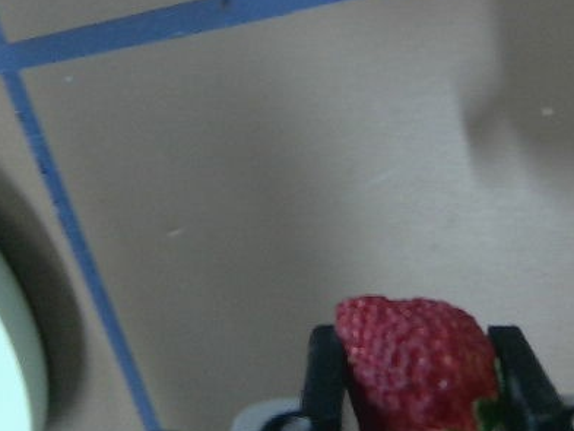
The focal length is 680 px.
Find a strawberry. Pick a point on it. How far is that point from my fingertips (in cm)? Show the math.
Where the fingertips would meet: at (418, 367), depth: about 16.0 cm
Strawberry: at (421, 358), depth: about 13.0 cm
Forward = object depth - fingertip depth = 13.0 - 16.0 = -3.0 cm
Right of the fingertips: about -0.2 cm
Down from the fingertips: about -1.3 cm
Total distance = sqrt(forward^2 + right^2 + down^2) = sqrt((-3.0)^2 + (-0.2)^2 + (-1.3)^2) = 3.3 cm
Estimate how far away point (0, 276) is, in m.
0.26
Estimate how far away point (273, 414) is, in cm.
11.8
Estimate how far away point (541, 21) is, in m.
0.17
